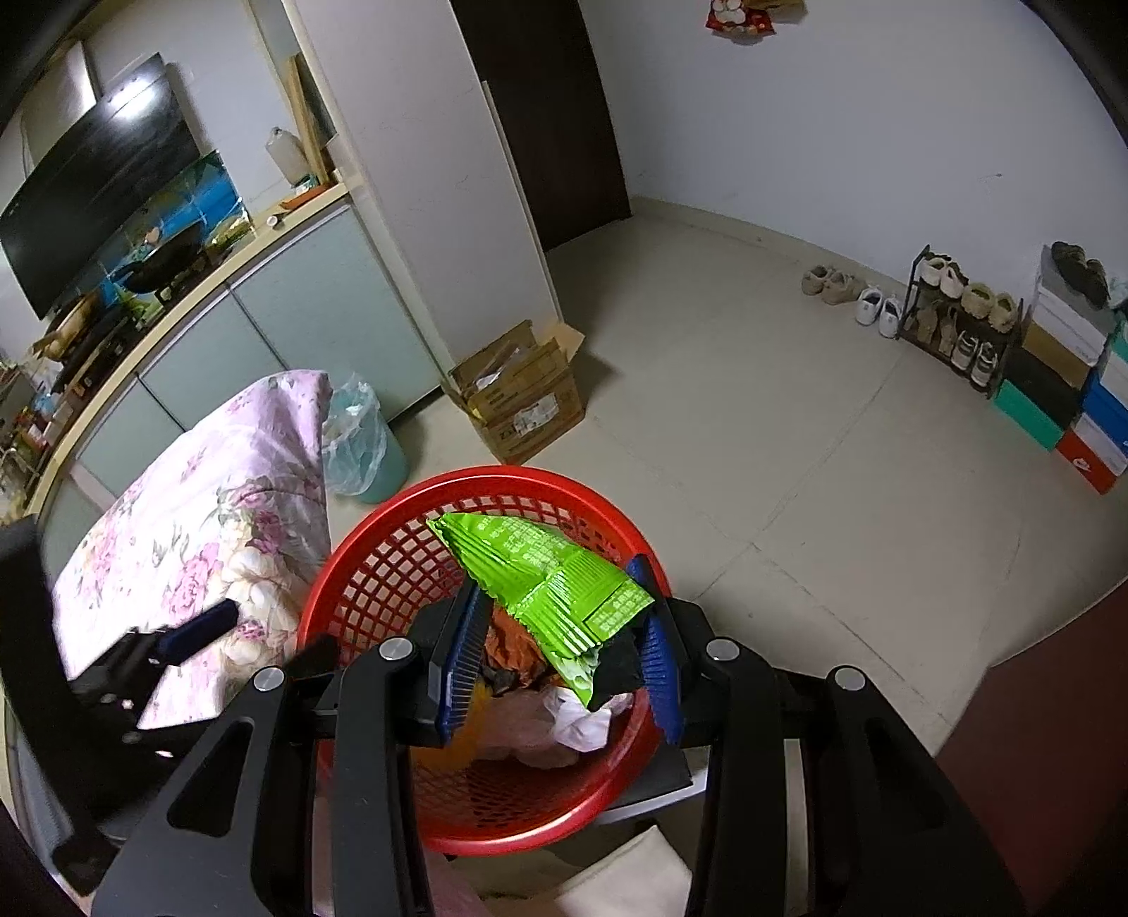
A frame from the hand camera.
<question>hey, in this photo is the shoe rack at (x=914, y=291) on the left or right side of the cardboard box at (x=519, y=393)?</question>
<answer>right</answer>
<question>Is the cardboard box at (x=519, y=393) wider than a width of 20 centimeters? Answer yes or no.</question>
<answer>Yes.</answer>
<question>The red basket at (x=389, y=568) is fixed in place. Closer to the camera or farther from it: which way does the cardboard box at (x=519, y=393) have to go to reach it?</question>
<answer>closer</answer>
<question>Horizontal direction for moving the green snack wrapper to the shoe rack at (x=914, y=291)? (left/right)</question>
<answer>right</answer>
<question>answer left or right: which way must the red basket at (x=389, y=568) move to be horizontally centred in the image?</question>
<answer>right</answer>
<question>Relative to where the green snack wrapper is in the frame, is the shoe rack at (x=914, y=291) up or down?</question>
<answer>up</answer>
<question>Look at the red basket at (x=389, y=568). Is the shoe rack at (x=914, y=291) farther from the camera than that, or closer?</question>
<answer>farther</answer>
